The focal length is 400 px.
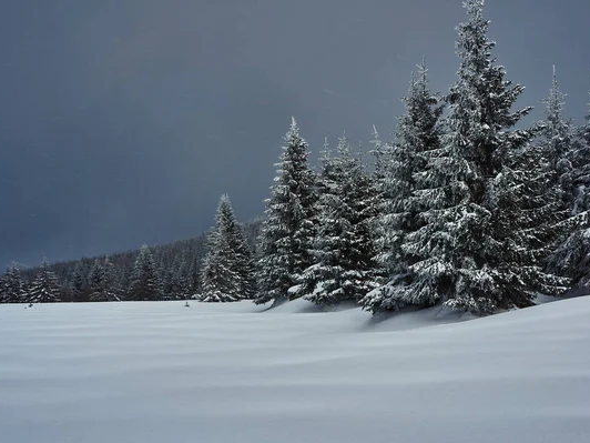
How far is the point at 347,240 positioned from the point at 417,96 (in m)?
8.45

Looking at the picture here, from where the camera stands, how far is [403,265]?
1654cm

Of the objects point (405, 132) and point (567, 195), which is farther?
point (567, 195)

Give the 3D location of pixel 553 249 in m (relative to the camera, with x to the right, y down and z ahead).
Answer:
(14.46, 1.55, 22.24)

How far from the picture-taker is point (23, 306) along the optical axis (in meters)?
30.7

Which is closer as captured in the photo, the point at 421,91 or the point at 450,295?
the point at 450,295

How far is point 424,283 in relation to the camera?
50.0ft

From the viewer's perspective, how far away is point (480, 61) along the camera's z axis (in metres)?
15.5

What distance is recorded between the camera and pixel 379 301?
16.5 m

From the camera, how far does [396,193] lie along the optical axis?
17980 mm

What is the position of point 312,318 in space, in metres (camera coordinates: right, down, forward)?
(0.72, 4.02, 16.70)

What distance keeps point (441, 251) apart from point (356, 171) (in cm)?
1044

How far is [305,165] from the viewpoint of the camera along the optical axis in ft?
95.1

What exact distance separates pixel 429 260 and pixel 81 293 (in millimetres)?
80546

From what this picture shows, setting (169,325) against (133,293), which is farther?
(133,293)

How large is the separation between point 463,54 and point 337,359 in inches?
556

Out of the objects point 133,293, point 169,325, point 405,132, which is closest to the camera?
point 169,325

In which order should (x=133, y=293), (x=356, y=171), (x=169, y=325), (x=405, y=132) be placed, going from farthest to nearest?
(x=133, y=293), (x=356, y=171), (x=405, y=132), (x=169, y=325)

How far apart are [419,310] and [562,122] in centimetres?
1758

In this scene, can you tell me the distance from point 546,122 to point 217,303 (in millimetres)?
30405

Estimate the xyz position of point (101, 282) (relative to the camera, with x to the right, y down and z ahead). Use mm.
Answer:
(-33215, 10480, 69320)

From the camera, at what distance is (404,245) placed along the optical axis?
1543 cm

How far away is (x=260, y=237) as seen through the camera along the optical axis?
1170 inches
